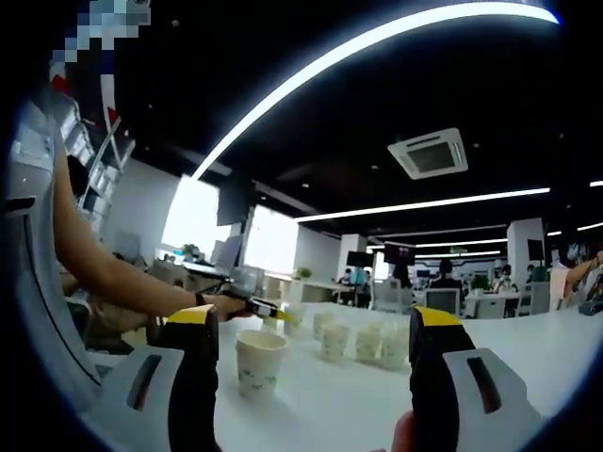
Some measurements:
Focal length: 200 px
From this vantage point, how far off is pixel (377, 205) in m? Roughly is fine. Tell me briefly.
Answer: 4.6 m or so.
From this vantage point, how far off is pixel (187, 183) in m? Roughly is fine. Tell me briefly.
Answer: 4.4 m or so.
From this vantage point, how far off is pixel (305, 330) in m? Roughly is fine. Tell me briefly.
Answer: 0.6 m or so.
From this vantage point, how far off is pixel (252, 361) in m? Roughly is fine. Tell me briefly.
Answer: 0.2 m or so.
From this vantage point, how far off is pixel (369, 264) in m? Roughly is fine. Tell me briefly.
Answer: 4.1 m or so.
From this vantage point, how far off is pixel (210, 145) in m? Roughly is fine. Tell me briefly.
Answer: 3.3 m or so.
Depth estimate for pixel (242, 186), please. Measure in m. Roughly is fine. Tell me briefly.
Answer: Close to 1.0 m.
